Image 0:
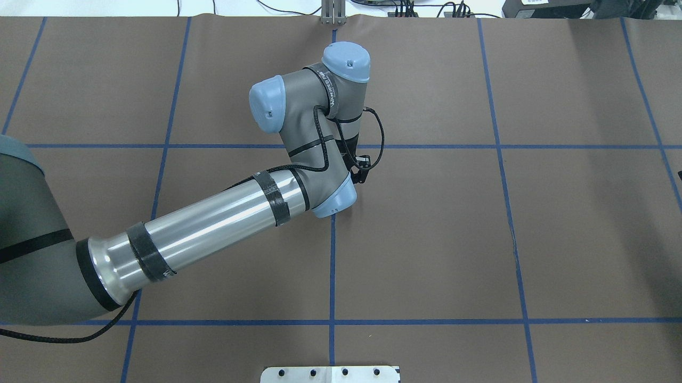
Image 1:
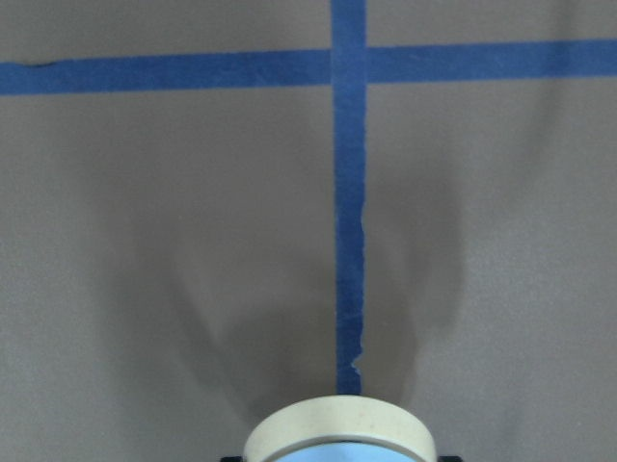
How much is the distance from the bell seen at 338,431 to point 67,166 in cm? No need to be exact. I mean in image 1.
Around 12 cm
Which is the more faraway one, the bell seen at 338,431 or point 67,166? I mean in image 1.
Point 67,166
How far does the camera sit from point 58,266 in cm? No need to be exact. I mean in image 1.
Around 17 cm
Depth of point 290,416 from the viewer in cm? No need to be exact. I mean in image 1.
Around 13 cm
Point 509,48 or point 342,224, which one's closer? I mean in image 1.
Point 509,48
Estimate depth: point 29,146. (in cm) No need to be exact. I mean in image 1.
Around 15 cm
